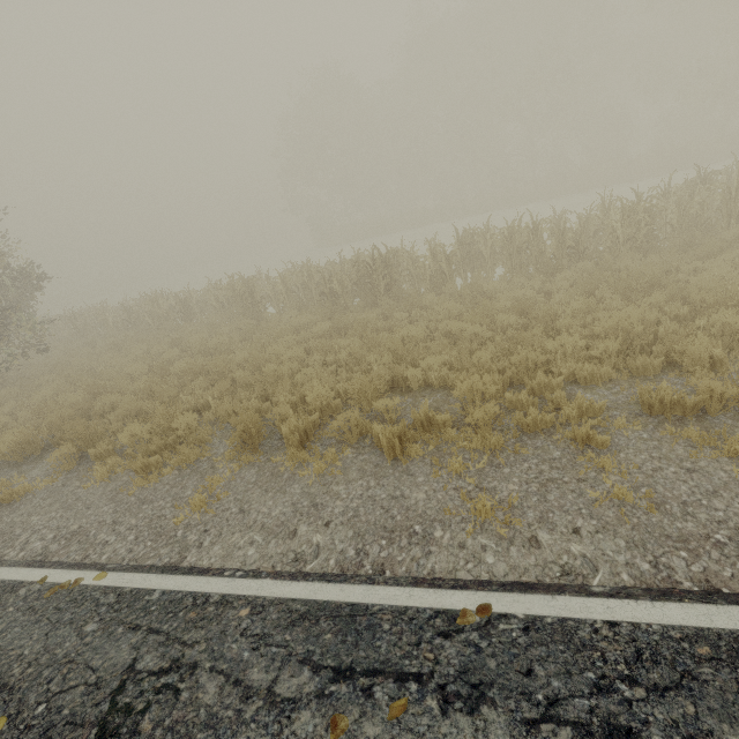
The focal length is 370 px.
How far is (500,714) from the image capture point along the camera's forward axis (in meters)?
2.22

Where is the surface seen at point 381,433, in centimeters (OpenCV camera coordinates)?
(17, 89, 513)

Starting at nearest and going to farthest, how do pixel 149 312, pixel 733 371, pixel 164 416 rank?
pixel 733 371 < pixel 164 416 < pixel 149 312

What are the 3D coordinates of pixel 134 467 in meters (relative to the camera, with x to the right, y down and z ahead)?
(-3.74, 1.55, 5.88)

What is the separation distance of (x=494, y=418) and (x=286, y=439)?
302 centimetres

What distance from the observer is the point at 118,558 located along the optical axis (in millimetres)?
4449

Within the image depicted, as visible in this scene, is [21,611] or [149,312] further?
[149,312]

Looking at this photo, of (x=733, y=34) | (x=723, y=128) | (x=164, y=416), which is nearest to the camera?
(x=164, y=416)

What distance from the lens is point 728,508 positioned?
3229 mm

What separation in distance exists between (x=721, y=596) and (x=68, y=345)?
22915 mm

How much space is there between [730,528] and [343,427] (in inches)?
159

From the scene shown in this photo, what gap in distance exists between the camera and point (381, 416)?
6.00 meters

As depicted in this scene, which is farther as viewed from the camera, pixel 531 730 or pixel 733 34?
pixel 733 34

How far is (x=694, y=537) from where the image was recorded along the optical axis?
307 centimetres

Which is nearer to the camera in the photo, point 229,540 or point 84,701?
point 84,701

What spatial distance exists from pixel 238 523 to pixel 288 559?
106 cm

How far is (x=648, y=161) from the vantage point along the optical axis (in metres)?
26.0

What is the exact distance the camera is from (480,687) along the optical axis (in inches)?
93.1

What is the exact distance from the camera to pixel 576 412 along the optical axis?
4.72 meters

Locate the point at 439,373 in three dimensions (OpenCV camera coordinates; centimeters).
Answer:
(127, 7, 672)

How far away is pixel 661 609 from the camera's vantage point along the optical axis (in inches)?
100

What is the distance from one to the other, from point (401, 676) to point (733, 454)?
3.78 metres

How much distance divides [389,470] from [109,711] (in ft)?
10.6
